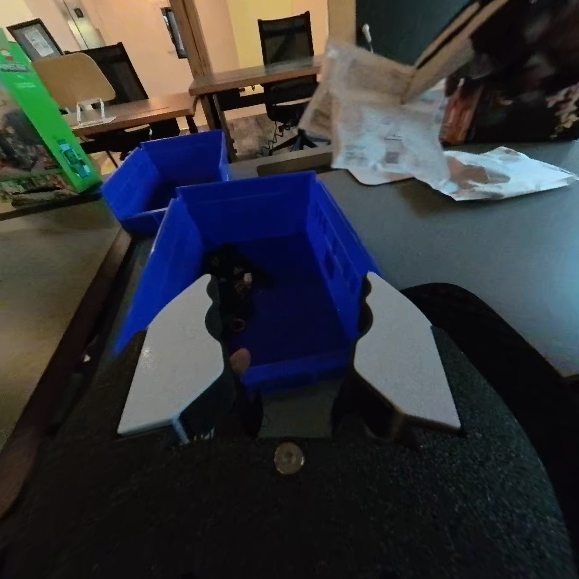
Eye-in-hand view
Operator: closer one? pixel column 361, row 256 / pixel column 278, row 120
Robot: Pixel column 361, row 256
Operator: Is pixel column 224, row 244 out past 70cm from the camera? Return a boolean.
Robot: False
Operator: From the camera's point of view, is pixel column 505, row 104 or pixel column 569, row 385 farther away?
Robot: Pixel column 505, row 104
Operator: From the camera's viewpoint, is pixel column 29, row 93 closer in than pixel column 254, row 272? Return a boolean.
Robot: False
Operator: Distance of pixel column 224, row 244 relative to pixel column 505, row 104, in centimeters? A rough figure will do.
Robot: 71cm
